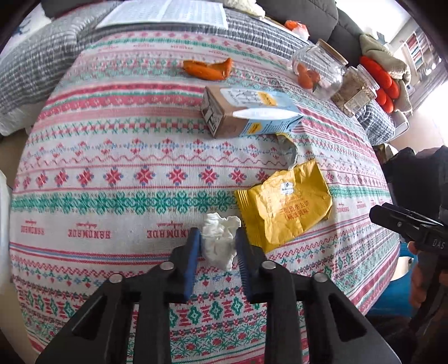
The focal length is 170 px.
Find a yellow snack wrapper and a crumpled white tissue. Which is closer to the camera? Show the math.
Yellow snack wrapper: pixel (285, 209), depth ≈ 15.3 cm
Crumpled white tissue: pixel (220, 242), depth ≈ 11.5 cm
Compare the depths: 11.5 < 15.3
Closer to the camera: crumpled white tissue
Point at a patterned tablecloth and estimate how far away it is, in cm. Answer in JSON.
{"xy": [117, 179], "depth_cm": 12.8}
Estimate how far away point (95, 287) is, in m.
0.089
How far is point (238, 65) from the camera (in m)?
0.256
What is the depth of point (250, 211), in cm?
14.0
